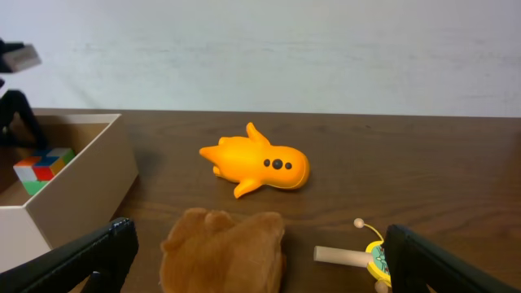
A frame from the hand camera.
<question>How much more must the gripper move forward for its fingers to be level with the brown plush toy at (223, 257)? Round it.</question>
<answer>8 centimetres.</answer>
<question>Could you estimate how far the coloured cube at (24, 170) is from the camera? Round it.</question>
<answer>34 centimetres.</answer>
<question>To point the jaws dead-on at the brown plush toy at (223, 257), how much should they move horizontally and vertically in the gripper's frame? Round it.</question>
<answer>Left by 3 centimetres, down by 9 centimetres.</answer>
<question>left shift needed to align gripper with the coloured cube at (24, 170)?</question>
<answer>Yes.</answer>
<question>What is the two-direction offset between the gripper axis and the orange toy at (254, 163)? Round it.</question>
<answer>Left by 1 centimetre, down by 9 centimetres.</answer>
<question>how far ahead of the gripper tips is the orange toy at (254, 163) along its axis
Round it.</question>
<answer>23 centimetres.</answer>
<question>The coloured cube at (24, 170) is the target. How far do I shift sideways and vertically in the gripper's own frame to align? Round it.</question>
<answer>Left by 31 centimetres, down by 10 centimetres.</answer>
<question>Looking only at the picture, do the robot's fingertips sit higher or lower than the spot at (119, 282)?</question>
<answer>The robot's fingertips are higher in the picture.</answer>
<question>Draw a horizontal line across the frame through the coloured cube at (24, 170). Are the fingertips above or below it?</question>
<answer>In the frame, the fingertips are below the coloured cube at (24, 170).</answer>
